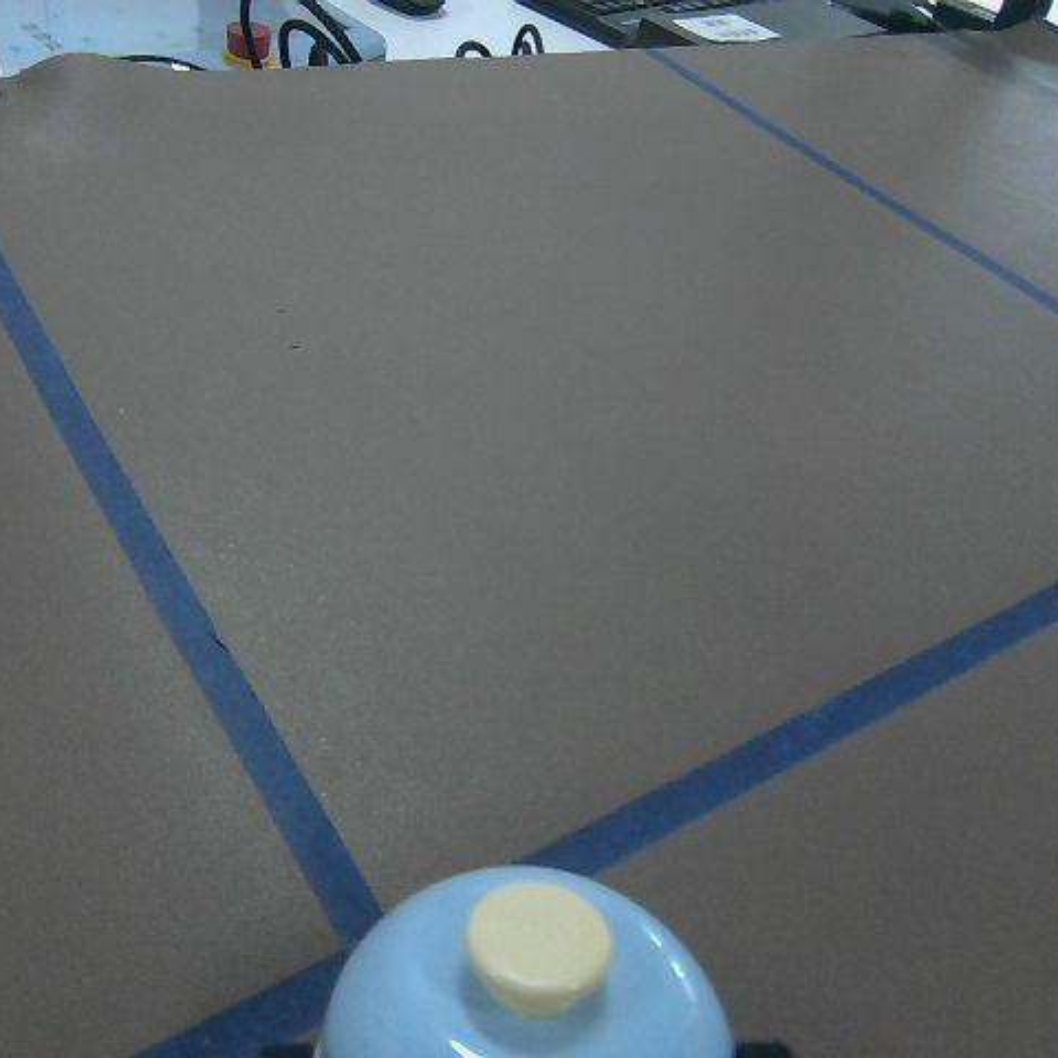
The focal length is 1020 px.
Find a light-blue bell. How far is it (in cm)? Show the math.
Position in the image: (508, 959)
Endpoints: (349, 962), (695, 962)
Apparent size = 695 − 349 = 346 px
Actual size ≈ 5.0 cm
Distance = focal length × actual size ÷ apparent size = 1020 × 5.0 ÷ 346 = 14.7 cm
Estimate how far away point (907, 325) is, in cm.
39.9
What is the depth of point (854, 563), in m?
0.29
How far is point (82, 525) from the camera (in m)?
0.25
